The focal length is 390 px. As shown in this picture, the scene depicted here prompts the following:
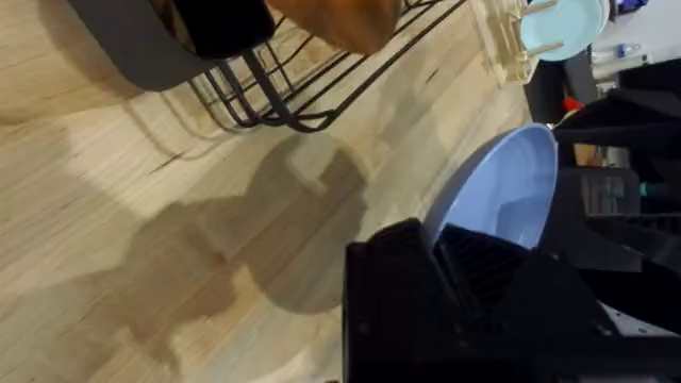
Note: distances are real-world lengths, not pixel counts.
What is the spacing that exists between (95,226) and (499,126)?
0.688 meters

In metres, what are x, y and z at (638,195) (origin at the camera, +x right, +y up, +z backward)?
(1.178, 0.001, -1.513)

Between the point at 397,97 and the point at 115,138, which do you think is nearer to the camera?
the point at 115,138

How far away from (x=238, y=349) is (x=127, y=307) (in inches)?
3.86

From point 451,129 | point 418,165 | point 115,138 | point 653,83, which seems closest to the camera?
point 115,138

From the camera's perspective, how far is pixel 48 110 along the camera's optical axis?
0.235 m

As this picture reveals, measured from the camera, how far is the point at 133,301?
0.263 metres

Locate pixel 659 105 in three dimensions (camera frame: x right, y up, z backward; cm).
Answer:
(24.4, 6.8, -29.4)

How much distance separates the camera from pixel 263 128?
1.136 ft

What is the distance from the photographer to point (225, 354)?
0.310m

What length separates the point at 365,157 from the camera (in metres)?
0.446

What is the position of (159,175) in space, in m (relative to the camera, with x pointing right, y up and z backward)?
(-0.129, 0.015, -0.280)

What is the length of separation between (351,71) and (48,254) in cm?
32.8

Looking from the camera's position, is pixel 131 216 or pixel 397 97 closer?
pixel 131 216

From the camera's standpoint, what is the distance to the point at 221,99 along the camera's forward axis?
31.5 centimetres

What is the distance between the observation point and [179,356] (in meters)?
0.283

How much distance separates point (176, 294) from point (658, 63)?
2281 mm

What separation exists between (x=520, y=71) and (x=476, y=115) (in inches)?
5.42

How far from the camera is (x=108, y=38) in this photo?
0.701 feet

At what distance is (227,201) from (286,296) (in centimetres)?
10.5

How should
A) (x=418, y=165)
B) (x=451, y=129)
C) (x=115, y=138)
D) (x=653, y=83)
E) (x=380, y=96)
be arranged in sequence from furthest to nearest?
(x=653, y=83)
(x=451, y=129)
(x=418, y=165)
(x=380, y=96)
(x=115, y=138)

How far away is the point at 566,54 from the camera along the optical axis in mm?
645

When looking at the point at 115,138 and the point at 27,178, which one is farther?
the point at 115,138
